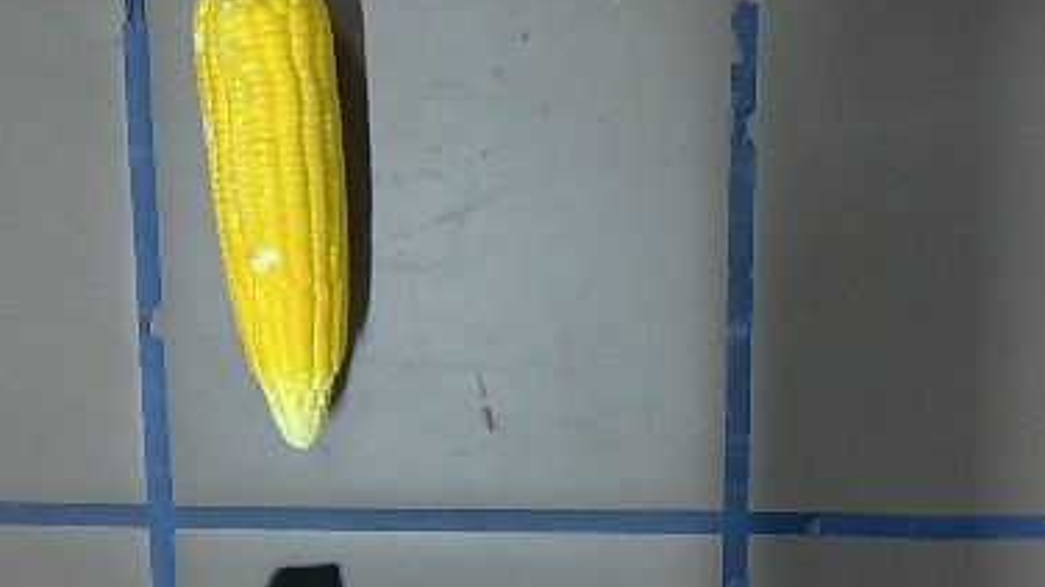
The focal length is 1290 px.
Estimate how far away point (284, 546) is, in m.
0.537
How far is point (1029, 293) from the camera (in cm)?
51.2
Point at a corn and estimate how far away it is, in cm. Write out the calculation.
Location: (265, 54)
Endpoints: (214, 219), (347, 202)
Apparent size = sqrt((347 - 214)**2 + (219 - 202)**2) = 134 px
Actual size ~ 4.9 cm
Distance from the camera = focal length * actual size / apparent size = 1290 * 4.9 / 134 = 47.2 cm
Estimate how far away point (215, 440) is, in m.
0.530
